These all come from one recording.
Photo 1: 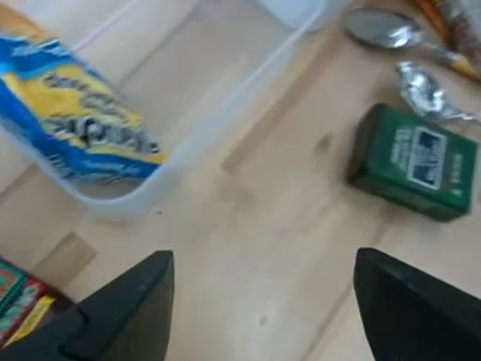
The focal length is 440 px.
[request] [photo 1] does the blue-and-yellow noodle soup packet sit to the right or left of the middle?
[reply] left
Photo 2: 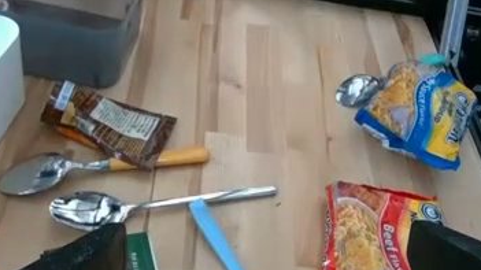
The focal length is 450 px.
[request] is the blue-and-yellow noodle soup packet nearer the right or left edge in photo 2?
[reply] right
